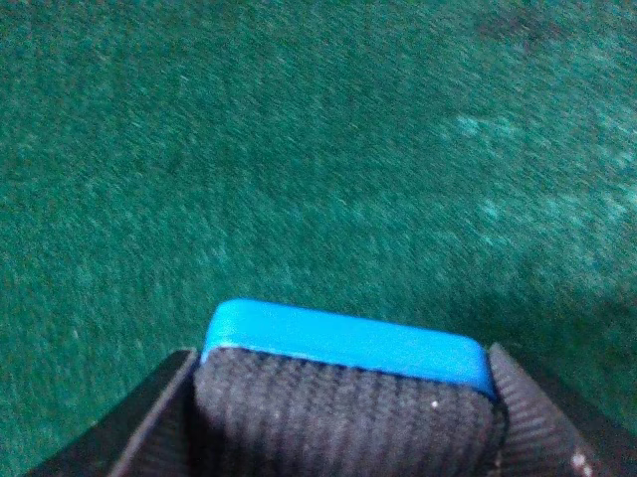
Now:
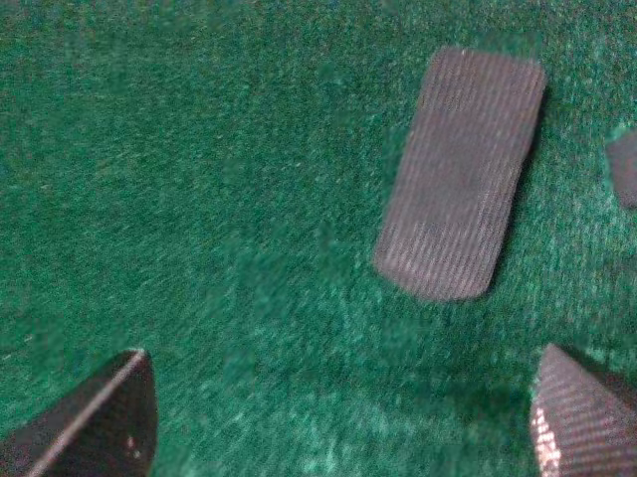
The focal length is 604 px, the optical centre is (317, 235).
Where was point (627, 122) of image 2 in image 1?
out of view
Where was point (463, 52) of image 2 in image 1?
out of view
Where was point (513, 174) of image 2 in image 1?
out of view
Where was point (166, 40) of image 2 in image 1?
out of view
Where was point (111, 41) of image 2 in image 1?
out of view
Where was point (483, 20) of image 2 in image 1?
out of view
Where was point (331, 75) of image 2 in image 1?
out of view
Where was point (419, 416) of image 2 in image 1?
[302, 202]
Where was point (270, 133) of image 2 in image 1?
out of view
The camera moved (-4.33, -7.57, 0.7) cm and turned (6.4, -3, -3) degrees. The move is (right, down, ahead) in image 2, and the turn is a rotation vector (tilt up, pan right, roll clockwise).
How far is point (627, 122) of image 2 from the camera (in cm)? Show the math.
In image 1: out of view, so can't triangulate
Estimated depth ≈ 29.3 cm
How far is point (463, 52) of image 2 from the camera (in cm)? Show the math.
In image 1: out of view, so can't triangulate
Estimated depth ≈ 27.9 cm
